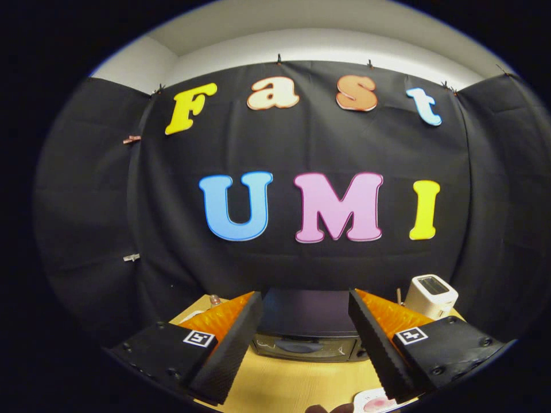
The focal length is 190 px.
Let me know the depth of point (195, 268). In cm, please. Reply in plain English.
The distance between the lens and point (195, 268) is 78.0 centimeters.

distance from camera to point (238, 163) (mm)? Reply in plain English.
From the viewpoint of this photo, point (238, 163) is 673 millimeters away.

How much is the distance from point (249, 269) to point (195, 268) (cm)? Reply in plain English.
The straight-line distance between point (249, 269) and point (195, 268) is 29.0 centimeters.

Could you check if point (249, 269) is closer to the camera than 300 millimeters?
no

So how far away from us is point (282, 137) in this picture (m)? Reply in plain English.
From the lens, point (282, 137) is about 0.631 meters away.

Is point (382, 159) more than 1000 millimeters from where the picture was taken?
no

